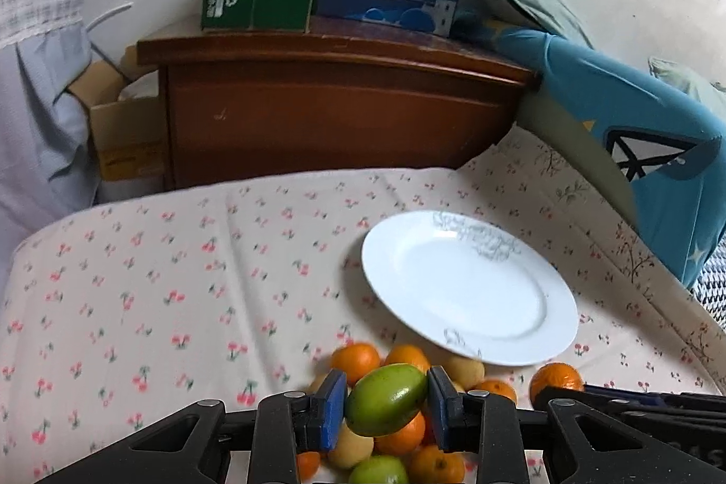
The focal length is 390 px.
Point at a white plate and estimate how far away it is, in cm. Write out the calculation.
Position in the image: (468, 287)
Opposite edges: (362, 242), (576, 332)
Apparent size = √((576 - 362)² + (332 - 242)²) = 232 px
Real size ≈ 20.6 cm
Depth = focal length · real size / apparent size = 390 · 20.6 / 232 = 34.6 cm
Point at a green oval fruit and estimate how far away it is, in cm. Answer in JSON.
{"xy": [386, 399], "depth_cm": 13.2}
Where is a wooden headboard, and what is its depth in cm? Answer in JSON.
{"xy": [336, 107], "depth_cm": 42.5}
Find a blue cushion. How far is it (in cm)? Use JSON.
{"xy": [652, 140], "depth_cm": 31.2}
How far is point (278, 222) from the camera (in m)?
0.367
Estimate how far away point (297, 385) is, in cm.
24.7
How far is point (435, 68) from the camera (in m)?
0.407
